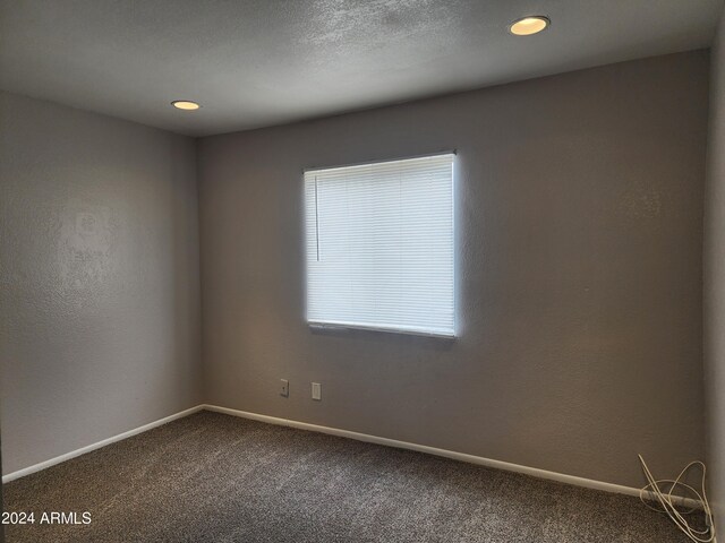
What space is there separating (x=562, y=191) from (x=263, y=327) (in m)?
2.40

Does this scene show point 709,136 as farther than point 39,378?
No

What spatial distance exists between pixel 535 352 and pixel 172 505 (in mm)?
2205

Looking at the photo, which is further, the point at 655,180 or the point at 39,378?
the point at 39,378

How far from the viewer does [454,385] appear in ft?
10.1

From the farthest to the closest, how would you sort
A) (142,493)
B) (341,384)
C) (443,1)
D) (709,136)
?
(341,384)
(142,493)
(709,136)
(443,1)

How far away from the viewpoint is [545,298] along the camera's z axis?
278cm

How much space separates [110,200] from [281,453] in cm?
215

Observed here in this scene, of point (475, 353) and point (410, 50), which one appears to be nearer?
point (410, 50)

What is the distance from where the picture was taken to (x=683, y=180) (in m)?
2.43

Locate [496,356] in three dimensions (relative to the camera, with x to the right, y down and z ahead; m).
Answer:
(0.83, 0.53, 2.94)

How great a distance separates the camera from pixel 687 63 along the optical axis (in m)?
2.40

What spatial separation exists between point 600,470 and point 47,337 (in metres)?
3.45

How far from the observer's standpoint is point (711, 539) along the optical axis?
2.22m

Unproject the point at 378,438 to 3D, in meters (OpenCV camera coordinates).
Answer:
(0.12, 1.18, 3.38)

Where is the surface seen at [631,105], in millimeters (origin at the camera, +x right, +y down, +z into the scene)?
(1425, -879, 2533)

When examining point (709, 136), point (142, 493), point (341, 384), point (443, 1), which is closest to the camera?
point (443, 1)

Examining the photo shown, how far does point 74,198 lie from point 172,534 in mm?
2208

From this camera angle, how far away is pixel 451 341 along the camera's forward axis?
3.08 metres

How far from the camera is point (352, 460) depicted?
3.12m

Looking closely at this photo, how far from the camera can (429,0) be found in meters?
1.92

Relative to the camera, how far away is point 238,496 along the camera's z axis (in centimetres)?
268

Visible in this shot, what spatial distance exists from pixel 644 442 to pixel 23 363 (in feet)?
11.9
